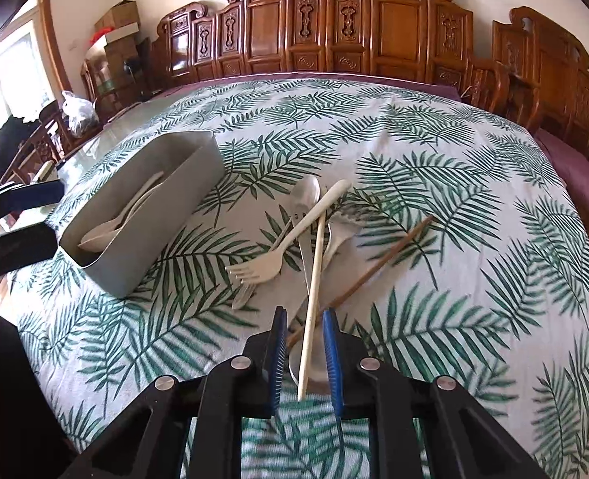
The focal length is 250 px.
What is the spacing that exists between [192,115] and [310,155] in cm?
37.2

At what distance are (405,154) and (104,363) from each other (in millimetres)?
402

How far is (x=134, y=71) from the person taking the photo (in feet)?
4.001

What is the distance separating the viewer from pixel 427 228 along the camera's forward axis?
8.06 inches

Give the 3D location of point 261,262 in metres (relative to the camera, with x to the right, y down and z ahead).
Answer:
(-0.026, 0.018, 0.194)

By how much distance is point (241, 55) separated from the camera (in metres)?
1.157

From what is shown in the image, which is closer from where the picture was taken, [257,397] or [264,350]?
[257,397]

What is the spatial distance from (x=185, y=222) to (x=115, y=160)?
0.366 m

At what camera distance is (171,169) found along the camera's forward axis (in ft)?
1.056

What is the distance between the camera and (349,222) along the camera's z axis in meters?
0.207

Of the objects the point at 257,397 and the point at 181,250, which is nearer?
the point at 257,397

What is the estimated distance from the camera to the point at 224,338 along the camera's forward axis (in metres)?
0.163

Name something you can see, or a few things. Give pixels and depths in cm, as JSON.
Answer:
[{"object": "pale chopstick", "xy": [314, 288], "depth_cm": 16.8}, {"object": "fork", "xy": [262, 264], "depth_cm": 19.3}, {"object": "grey tray", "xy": [177, 207], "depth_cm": 23.2}, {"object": "tablecloth", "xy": [448, 150], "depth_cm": 28.8}]

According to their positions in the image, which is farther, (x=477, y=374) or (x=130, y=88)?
(x=130, y=88)

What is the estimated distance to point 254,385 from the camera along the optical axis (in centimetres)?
6.9

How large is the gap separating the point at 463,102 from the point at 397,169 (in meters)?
0.862

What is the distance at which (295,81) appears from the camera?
1.802 feet

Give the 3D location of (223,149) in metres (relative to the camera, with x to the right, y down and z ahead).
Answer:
(-0.102, -0.129, 0.333)
